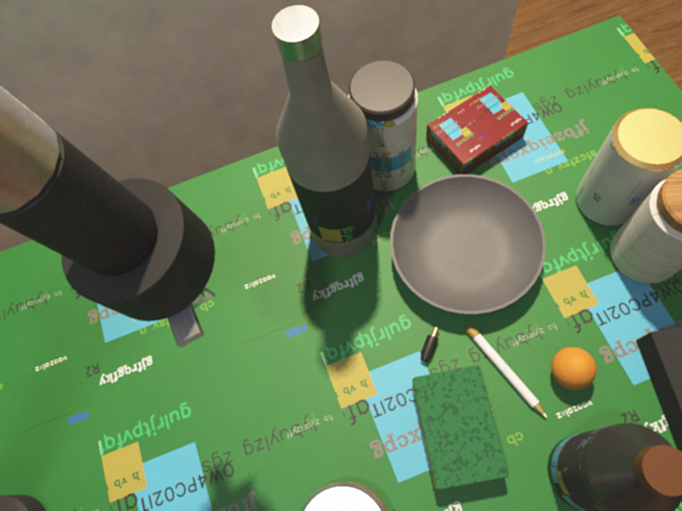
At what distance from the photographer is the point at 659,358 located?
499 millimetres

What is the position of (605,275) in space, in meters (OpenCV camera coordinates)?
(0.276, 0.021, 0.567)

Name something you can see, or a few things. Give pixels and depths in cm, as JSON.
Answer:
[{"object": "sponge", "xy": [459, 427], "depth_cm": 49.9}, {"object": "jar", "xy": [388, 120], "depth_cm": 50.7}, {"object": "can", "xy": [630, 165], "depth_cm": 48.5}, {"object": "bottle", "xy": [323, 140], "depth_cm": 41.7}]

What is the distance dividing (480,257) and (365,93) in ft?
0.703

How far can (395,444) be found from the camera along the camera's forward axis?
1.725ft

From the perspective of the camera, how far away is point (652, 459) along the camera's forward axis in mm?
345

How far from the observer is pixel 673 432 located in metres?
0.497

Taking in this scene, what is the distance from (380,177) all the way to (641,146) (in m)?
0.252

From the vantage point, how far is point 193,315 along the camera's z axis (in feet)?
0.980

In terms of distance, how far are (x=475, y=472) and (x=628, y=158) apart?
0.310 metres

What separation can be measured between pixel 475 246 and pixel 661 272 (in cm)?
17.9

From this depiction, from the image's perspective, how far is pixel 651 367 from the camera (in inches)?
20.31

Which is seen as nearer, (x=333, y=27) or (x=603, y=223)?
(x=603, y=223)

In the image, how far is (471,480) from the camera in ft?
1.580

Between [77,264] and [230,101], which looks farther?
[230,101]

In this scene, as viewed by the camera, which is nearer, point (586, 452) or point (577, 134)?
point (586, 452)

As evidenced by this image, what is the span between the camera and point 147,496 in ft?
1.747

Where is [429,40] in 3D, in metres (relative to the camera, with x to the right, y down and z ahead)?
(0.152, -0.372, 0.938)
